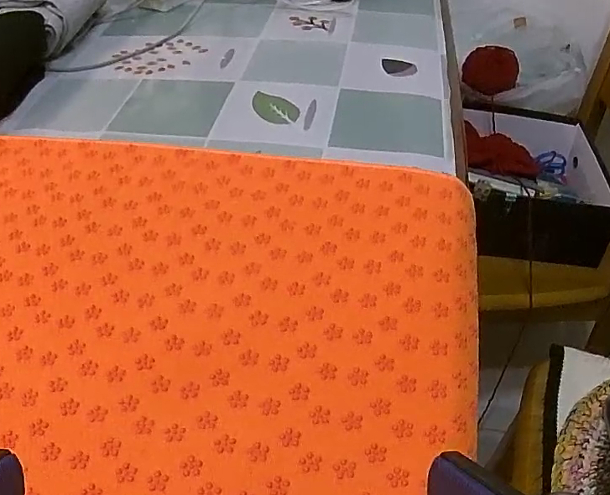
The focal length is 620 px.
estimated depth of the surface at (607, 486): 632 millimeters
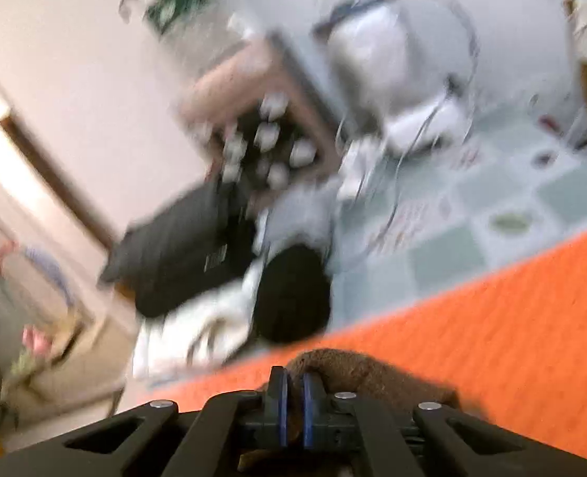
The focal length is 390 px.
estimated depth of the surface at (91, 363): 2531 millimeters
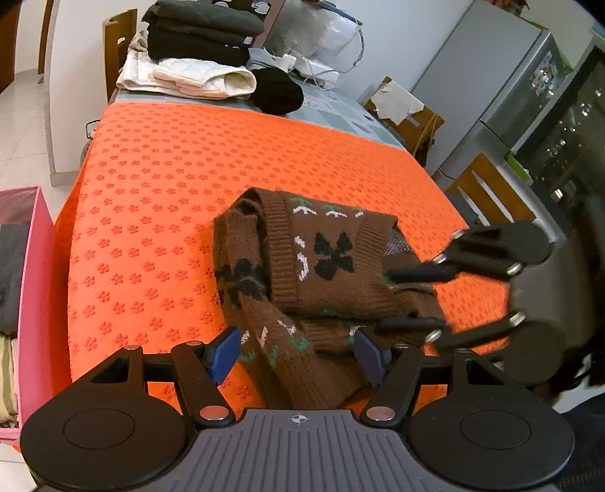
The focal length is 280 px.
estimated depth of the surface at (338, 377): 209 millimeters
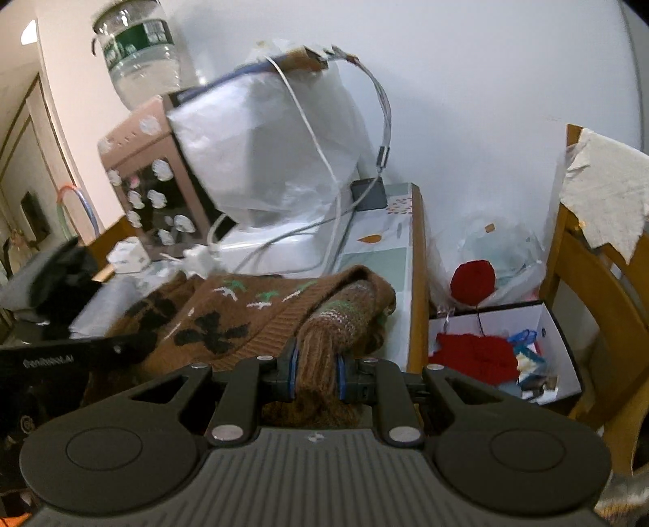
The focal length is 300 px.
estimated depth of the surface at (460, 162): 584 millimeters
